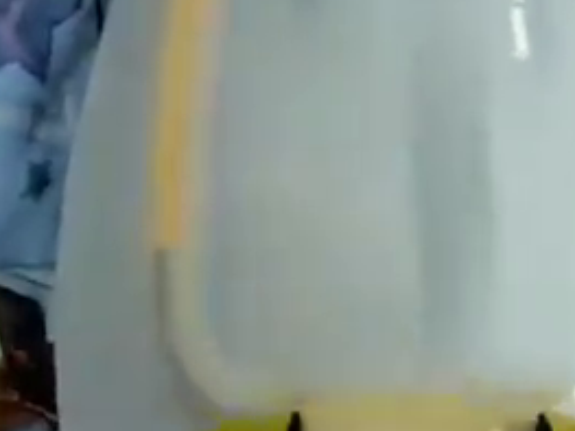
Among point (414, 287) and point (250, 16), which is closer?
point (414, 287)

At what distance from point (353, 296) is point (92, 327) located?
14.0 centimetres

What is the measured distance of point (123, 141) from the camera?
0.797ft

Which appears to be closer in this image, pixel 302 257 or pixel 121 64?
pixel 302 257

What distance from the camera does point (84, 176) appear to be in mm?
244

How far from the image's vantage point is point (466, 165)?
0.212 metres

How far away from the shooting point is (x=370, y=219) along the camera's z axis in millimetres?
215

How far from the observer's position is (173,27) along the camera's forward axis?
0.832ft

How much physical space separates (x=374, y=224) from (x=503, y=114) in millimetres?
89

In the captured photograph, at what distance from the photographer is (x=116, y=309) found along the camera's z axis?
0.743 feet

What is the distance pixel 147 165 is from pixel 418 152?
14.1 centimetres

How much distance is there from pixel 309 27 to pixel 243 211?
0.346ft

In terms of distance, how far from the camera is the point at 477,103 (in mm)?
217

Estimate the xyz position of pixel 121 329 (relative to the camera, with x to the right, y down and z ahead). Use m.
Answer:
(-0.089, 0.057, 0.224)

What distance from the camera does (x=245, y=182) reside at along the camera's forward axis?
0.231m

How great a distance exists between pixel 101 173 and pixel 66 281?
6.1cm

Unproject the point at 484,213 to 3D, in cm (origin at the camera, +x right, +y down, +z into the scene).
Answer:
(9.3, -0.1, 20.5)

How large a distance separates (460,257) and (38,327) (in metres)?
0.430

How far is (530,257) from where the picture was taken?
0.649 ft

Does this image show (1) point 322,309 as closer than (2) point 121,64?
Yes

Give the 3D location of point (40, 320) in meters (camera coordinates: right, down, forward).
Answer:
(-0.269, 0.105, 0.429)
